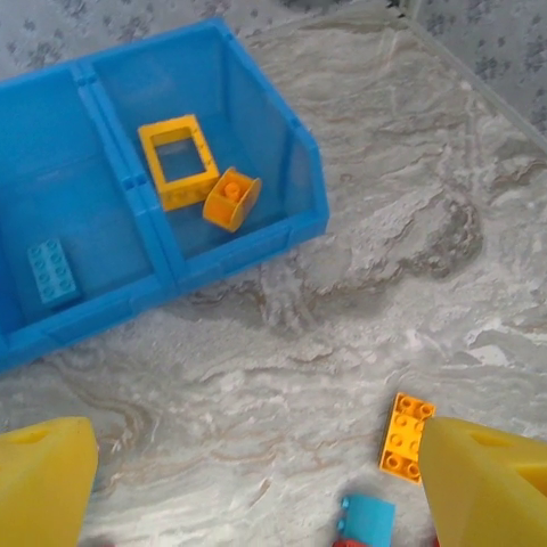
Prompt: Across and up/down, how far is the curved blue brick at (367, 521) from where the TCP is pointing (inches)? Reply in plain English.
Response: Move 3.2 inches right and 8.8 inches down to align with the curved blue brick at (367, 521).

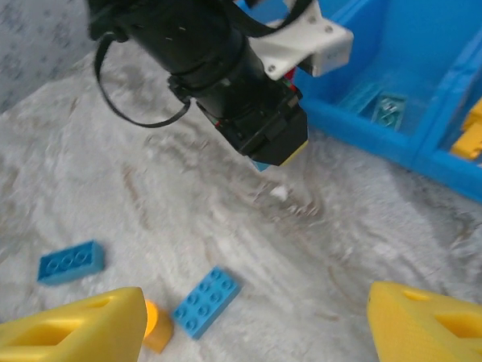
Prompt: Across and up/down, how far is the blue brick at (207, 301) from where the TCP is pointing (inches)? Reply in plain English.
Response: Move 1.7 inches left and 6.4 inches down to align with the blue brick at (207, 301).

